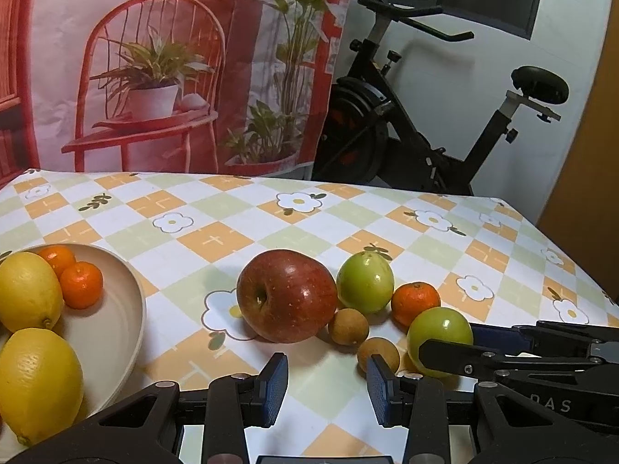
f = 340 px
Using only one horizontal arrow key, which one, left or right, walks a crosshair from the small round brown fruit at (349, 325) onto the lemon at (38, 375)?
left
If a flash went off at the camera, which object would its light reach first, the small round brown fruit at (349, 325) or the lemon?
the lemon
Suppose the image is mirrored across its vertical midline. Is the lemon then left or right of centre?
right
